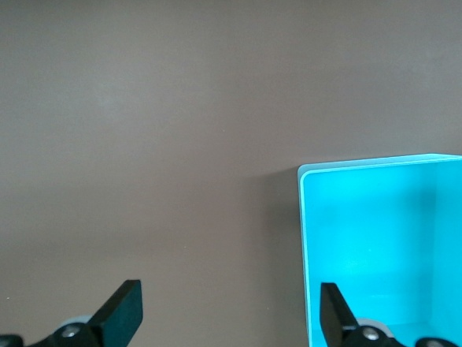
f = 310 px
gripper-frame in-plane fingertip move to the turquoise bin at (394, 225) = 0.25 m right / 0.06 m down
